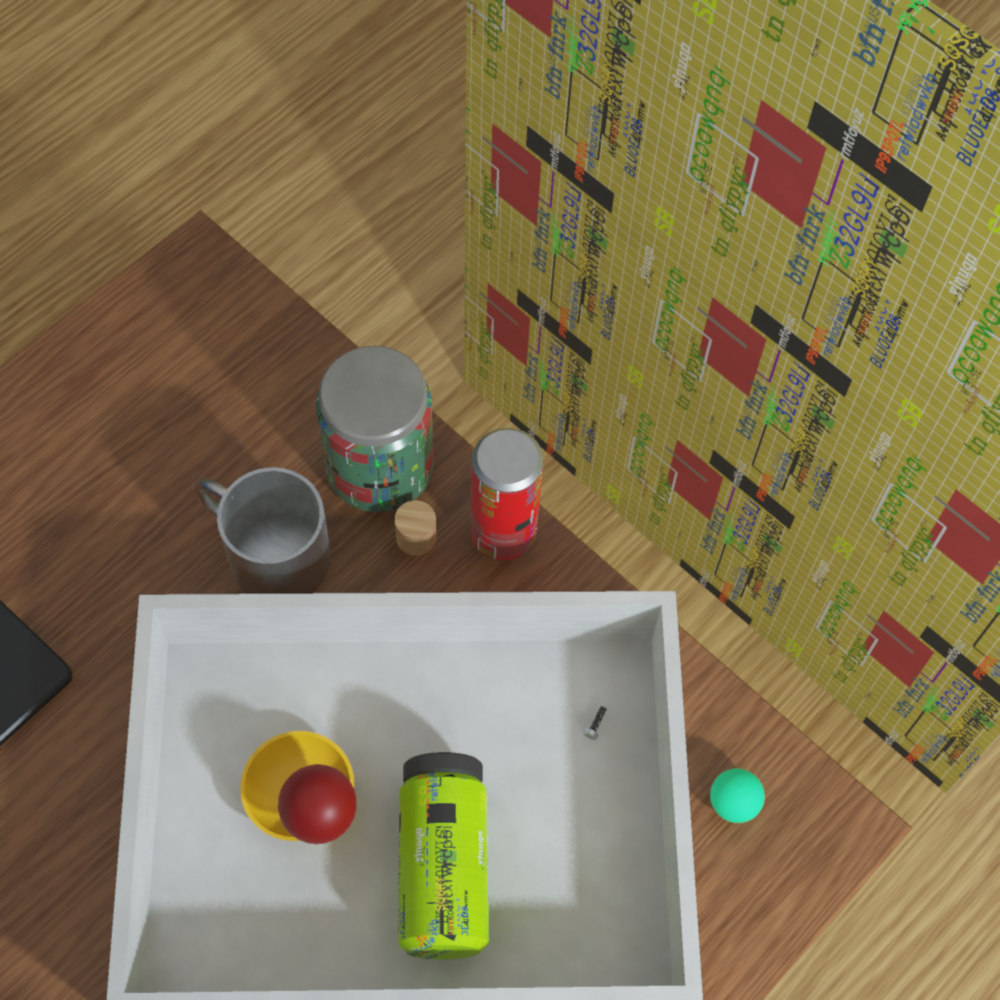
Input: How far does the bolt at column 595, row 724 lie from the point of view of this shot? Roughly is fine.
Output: 130 centimeters.
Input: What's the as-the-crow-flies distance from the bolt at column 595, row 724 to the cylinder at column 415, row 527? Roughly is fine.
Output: 21 centimeters.
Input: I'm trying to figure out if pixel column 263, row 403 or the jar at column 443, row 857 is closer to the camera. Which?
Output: The jar at column 443, row 857.
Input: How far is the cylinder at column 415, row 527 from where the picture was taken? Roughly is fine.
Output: 135 centimeters.
